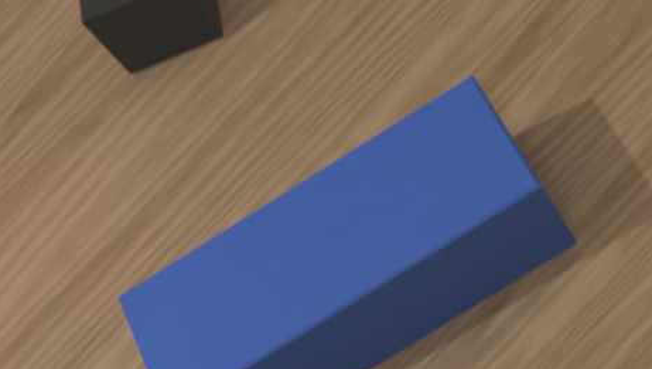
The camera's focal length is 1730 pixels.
(1) Where along the depth axis is the block at (342, 272), counting from the camera?
Solution: The block at (342, 272) sits about 48.3 cm away.
(2) Estimate how far from the lens the spot at pixel (292, 164) is.
Solution: The camera is 55.6 cm from the spot at pixel (292, 164).
(3) Kindly provide the distance between the spot at pixel (292, 164) and the block at (342, 272).
Solution: Approximately 8.1 cm.
(4) Depth of the spot at pixel (389, 296) from the viewer?
Solution: I'd say 48.3 cm.
(5) Estimate the camera's range to the spot at pixel (400, 273).
Solution: It's about 47.6 cm away.
(6) Give an estimate of the distance between the spot at pixel (400, 273) and the spot at pixel (480, 167).
Solution: ~3.7 cm
(7) Give me the depth of the spot at pixel (480, 167).
Solution: About 48.1 cm.
